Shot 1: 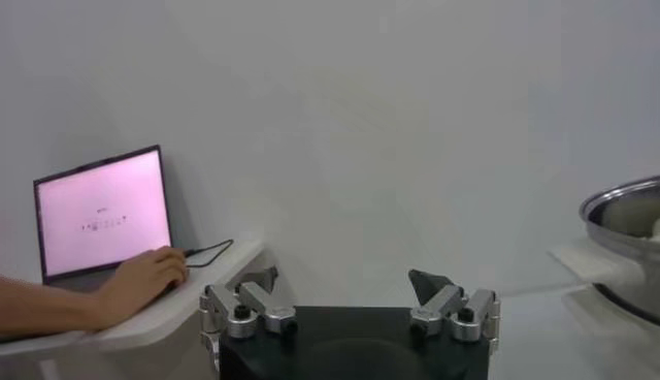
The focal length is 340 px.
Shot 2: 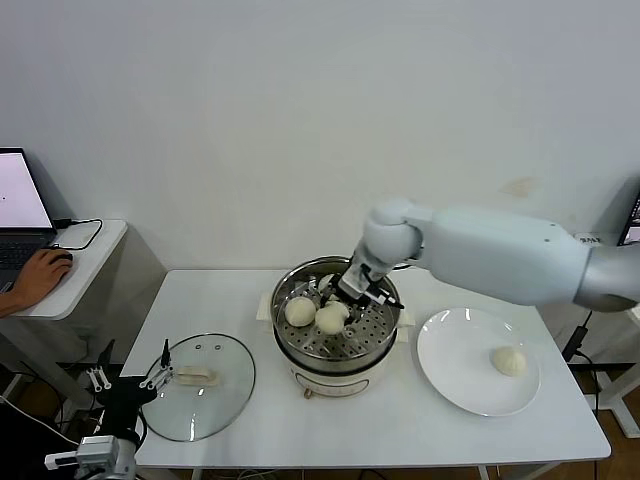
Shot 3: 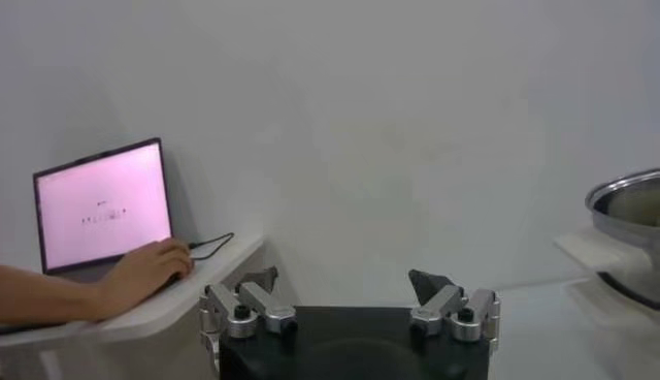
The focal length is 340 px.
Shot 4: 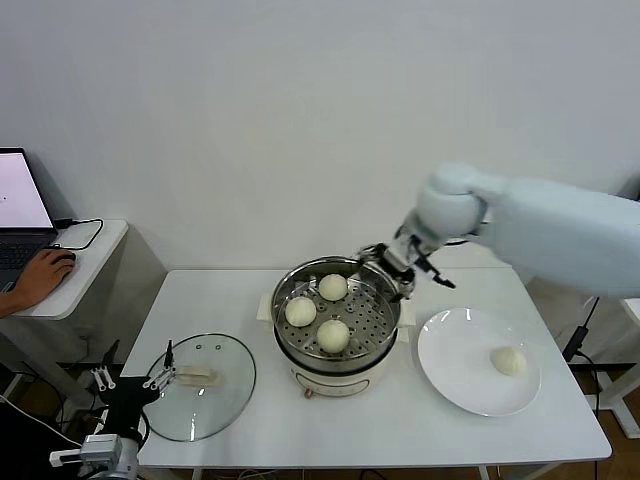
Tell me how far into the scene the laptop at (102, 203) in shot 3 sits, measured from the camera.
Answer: The laptop at (102, 203) in shot 3 sits about 0.738 m away.
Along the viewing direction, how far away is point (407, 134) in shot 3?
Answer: Its depth is about 0.630 m.
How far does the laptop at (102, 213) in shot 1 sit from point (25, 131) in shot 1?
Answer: Roughly 0.300 m.
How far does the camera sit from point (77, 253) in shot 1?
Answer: 0.753 m from the camera.
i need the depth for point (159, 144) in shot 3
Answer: 0.710 m, roughly.
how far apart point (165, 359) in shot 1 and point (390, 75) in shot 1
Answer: Roughly 0.824 m.
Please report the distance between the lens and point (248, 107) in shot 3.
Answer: Close to 0.681 m.
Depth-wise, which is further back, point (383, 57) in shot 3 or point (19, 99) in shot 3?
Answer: That would be point (19, 99) in shot 3.
